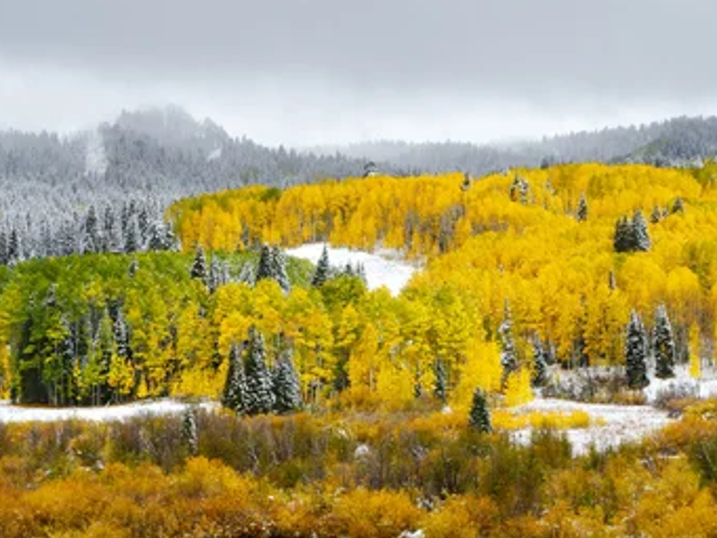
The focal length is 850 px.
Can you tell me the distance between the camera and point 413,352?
79655 mm

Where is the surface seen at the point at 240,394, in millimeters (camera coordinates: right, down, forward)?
(-9129, 9719, 65505)

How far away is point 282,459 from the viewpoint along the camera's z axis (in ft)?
164

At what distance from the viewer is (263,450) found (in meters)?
50.2

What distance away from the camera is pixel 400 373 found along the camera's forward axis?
7667 cm

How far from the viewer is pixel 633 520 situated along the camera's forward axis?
39475 mm

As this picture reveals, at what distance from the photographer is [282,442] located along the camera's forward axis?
51.2 meters

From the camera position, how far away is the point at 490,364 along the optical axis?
76.4 m

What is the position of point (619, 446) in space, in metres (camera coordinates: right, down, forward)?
(15.07, 10.32, 49.72)

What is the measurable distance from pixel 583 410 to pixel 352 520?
1359 inches

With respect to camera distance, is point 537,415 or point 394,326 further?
point 394,326

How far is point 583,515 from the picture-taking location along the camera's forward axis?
132 ft

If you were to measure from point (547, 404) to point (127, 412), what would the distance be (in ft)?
121

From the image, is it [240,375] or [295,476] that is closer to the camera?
[295,476]

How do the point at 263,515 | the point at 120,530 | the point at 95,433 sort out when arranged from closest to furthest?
the point at 120,530
the point at 263,515
the point at 95,433

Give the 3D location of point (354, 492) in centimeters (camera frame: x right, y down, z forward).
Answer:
(-23, 1143, 4329)

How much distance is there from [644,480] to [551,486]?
15.5 ft

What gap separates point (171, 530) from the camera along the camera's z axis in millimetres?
38435

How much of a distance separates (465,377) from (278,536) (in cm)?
3628

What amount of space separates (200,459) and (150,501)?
6.53 m

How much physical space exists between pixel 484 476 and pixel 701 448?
40.7 ft

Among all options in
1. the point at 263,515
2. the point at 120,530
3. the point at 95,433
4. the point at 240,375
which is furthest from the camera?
the point at 240,375

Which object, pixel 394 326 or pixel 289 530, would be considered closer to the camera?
pixel 289 530
